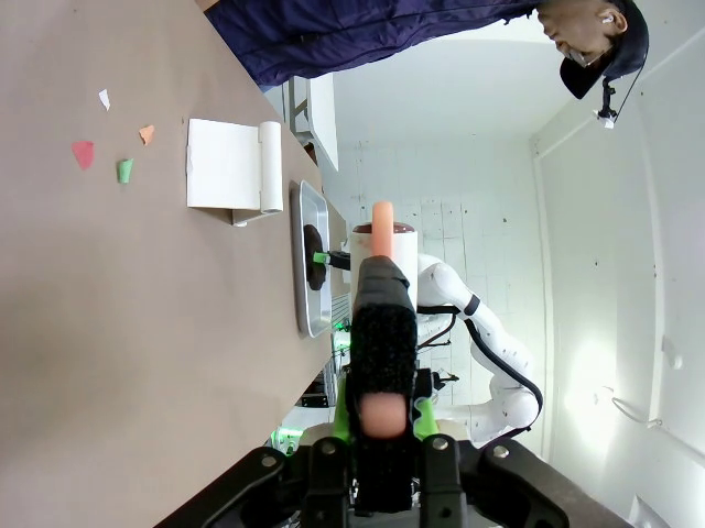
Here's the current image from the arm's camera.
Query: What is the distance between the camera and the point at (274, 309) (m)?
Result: 0.70 m
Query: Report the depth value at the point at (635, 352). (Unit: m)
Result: 2.19 m
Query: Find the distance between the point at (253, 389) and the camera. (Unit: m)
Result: 0.56 m
